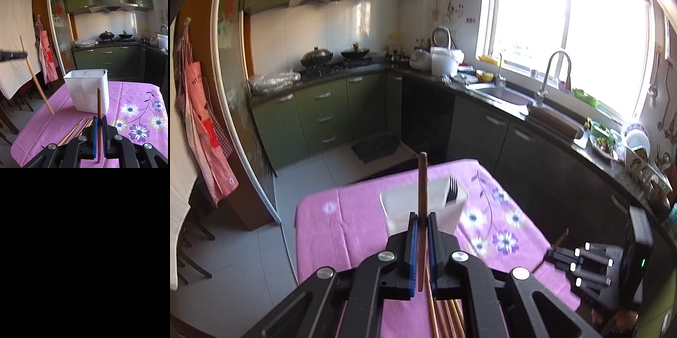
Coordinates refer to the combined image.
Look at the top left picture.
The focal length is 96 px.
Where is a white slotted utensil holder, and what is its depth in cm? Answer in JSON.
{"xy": [83, 87], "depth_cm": 30.3}
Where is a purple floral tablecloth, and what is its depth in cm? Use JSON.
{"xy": [137, 95], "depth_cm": 42.3}
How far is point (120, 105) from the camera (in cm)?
38.6
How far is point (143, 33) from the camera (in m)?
1.747
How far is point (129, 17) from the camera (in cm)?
156.2
